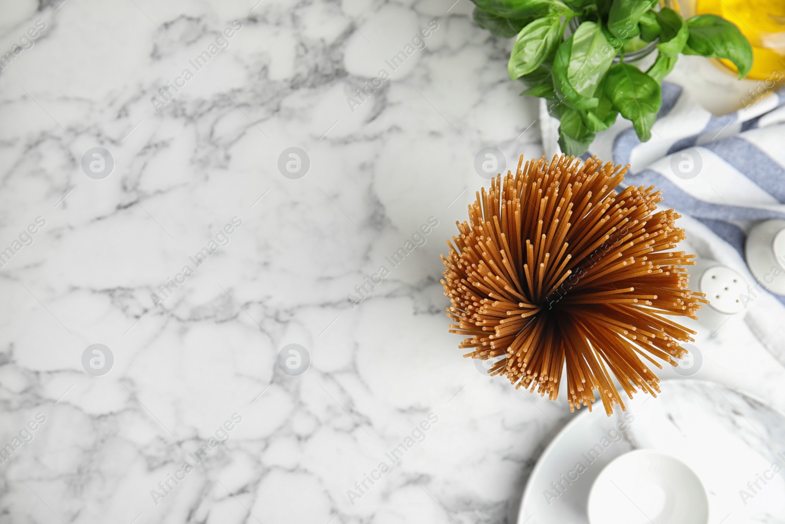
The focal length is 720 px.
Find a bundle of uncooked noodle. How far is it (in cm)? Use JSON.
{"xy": [571, 282], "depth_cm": 37.8}
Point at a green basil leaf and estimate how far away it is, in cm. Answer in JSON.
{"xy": [634, 96], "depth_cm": 39.7}
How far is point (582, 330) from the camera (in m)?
0.368
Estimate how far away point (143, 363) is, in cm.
46.7
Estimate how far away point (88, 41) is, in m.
0.476
